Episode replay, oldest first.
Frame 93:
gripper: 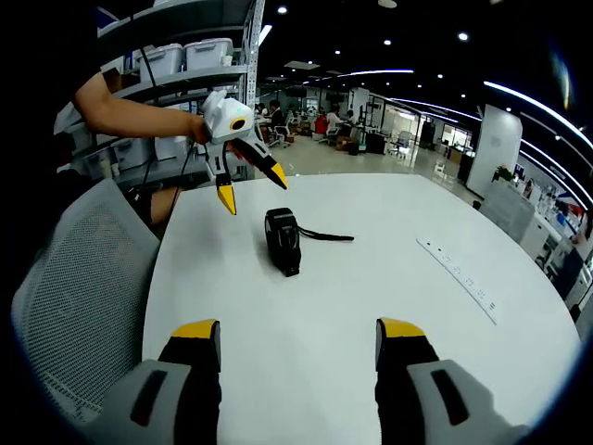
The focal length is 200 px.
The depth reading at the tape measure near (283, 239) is 0.295 meters.
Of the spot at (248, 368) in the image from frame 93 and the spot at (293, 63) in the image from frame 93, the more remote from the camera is the spot at (293, 63) in the image from frame 93.
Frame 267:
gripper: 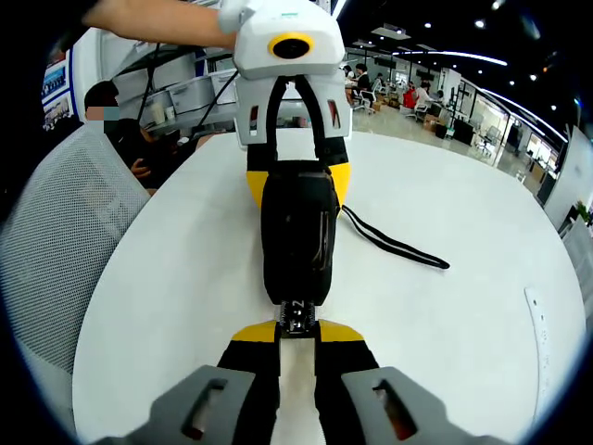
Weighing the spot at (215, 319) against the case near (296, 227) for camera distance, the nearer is the case near (296, 227).
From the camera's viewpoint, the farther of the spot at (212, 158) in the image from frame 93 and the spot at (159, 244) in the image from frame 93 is the spot at (159, 244) in the image from frame 93.
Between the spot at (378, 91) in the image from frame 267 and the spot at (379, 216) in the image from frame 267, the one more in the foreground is the spot at (379, 216) in the image from frame 267.
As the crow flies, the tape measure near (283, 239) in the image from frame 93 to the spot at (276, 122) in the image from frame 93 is 4.556 meters.
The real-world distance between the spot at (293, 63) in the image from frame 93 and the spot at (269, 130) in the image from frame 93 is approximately 2.356 meters.
